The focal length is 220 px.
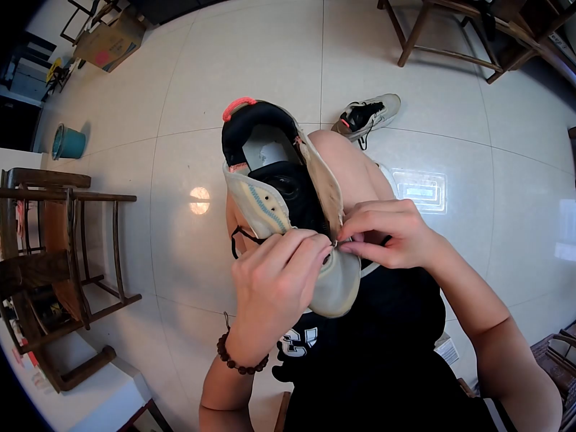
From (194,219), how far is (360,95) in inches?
33.18

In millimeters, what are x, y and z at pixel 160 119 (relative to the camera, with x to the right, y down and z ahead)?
(-656, -475, 904)

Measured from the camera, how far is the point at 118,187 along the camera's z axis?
0.95 metres

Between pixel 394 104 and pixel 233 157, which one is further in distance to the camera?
pixel 394 104

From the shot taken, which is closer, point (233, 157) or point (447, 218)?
point (233, 157)

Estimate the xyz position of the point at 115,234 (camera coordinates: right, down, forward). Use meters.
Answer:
(-0.829, 0.094, 0.816)

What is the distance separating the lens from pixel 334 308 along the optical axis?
27.9 cm

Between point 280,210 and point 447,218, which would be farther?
point 447,218

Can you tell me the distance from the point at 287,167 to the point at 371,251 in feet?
0.44

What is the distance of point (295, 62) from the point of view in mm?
779

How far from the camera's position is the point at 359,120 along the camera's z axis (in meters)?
0.68

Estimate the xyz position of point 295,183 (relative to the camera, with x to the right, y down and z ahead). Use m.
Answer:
(0.008, -0.037, 0.245)

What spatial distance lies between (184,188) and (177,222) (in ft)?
0.51

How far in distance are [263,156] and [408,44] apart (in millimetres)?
788

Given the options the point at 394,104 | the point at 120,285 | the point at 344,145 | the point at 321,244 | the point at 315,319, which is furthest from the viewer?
the point at 120,285

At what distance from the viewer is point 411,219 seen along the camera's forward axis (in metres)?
0.20

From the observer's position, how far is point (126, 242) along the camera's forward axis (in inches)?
38.68

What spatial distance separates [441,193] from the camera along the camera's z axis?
703 mm

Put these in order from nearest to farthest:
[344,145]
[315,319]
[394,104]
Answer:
[344,145]
[315,319]
[394,104]

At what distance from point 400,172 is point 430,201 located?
0.17 metres

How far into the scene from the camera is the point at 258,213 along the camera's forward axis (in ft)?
0.78

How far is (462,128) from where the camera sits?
66.6cm

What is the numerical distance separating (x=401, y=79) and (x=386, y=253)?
0.85 meters
